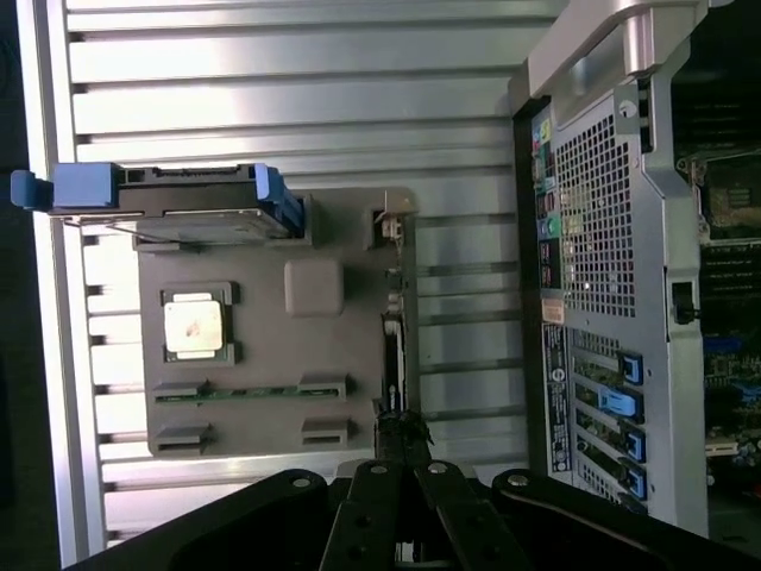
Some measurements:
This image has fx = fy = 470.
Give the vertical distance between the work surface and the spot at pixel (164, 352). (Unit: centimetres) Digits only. 2.0
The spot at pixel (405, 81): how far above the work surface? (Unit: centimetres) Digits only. 0.0
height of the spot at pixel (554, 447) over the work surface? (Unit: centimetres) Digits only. 1.6
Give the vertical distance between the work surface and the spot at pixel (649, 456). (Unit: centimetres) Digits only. 15.0
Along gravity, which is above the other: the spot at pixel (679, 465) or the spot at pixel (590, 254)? spot at pixel (679, 465)
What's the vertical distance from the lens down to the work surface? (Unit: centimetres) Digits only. 37.9
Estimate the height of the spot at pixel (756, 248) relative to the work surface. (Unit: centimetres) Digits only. 1.8
